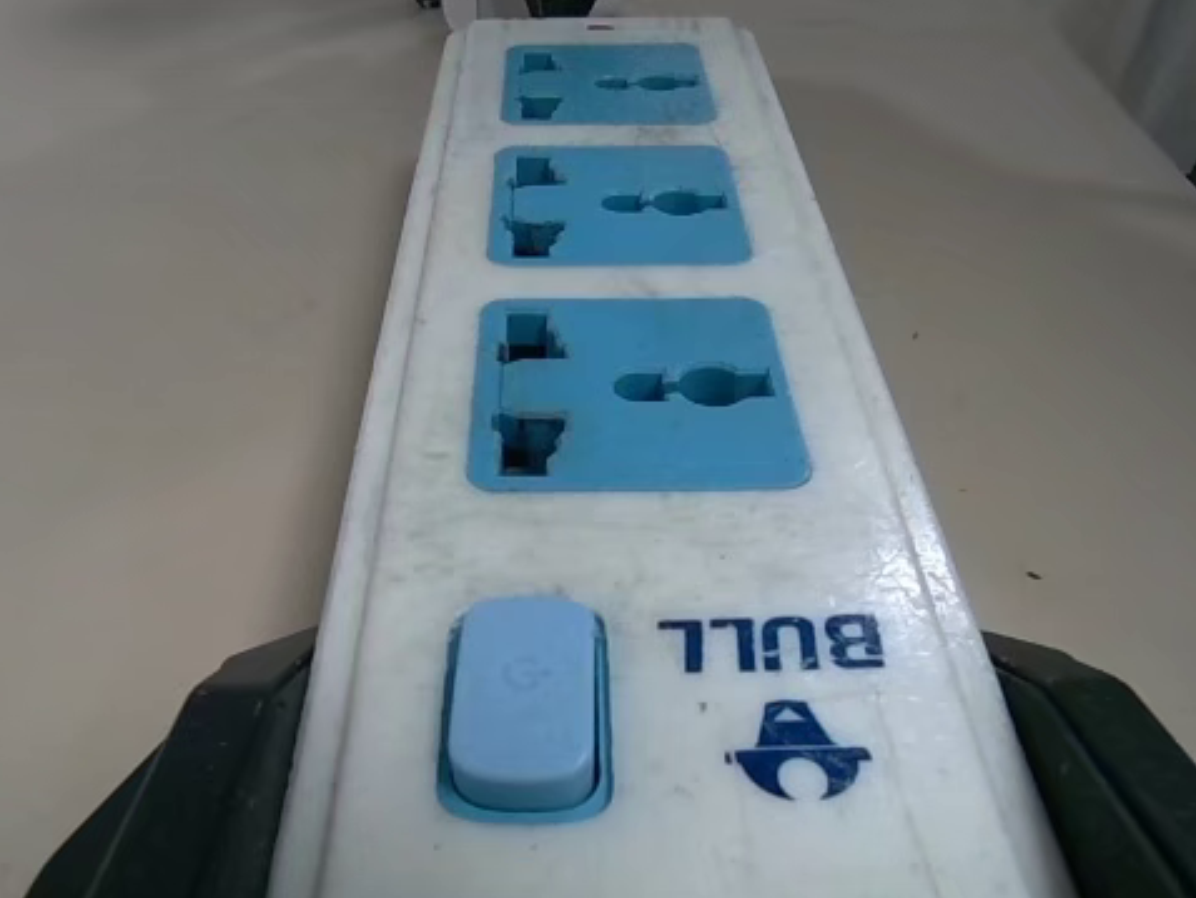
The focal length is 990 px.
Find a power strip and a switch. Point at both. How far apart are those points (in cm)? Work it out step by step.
Power strip: at (665, 796), depth ≈ 7.1 cm
Switch: at (525, 733), depth ≈ 7.1 cm
Difference in the image plane ≈ 1.1 cm
Depth difference = 7.1 − 7.1 = 0.0 cm
Total distance = √(difference in the image plane² + depth difference²) = √(1.1² + 0.0²) = 1.1 cm
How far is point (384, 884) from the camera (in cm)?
6.6
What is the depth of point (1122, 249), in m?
0.18
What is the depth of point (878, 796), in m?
0.07
